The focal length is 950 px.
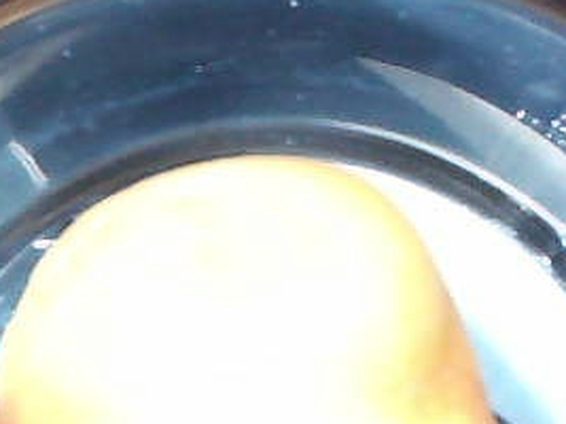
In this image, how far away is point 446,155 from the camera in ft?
0.576

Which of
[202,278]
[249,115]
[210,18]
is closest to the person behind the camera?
[202,278]

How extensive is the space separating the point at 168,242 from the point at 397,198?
0.092 m

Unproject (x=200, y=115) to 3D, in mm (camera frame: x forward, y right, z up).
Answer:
(173, -15, 18)

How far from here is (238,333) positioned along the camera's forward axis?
0.087m

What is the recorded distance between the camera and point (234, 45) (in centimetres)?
16.0

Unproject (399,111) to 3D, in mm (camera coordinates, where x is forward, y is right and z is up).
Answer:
(172, 21, 18)

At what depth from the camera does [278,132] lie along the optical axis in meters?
0.178

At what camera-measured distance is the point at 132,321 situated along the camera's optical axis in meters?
0.088

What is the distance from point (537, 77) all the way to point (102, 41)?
69mm

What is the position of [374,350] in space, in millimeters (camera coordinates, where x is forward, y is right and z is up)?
(88, 8, -13)

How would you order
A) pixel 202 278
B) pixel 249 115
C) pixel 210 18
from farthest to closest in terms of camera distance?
pixel 249 115 → pixel 210 18 → pixel 202 278

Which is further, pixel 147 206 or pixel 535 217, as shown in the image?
pixel 535 217

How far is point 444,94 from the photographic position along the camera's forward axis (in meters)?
0.165

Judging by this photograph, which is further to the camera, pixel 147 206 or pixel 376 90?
pixel 376 90

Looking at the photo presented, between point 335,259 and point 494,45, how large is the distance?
0.242 ft

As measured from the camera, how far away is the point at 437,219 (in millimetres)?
179

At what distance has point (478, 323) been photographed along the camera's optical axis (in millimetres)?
177

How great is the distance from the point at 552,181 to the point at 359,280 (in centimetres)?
8.7

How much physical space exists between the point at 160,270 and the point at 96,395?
0.044 feet

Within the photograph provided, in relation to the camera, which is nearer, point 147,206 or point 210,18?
point 147,206

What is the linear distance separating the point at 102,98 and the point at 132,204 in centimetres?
6.8

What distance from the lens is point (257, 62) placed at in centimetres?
16.4
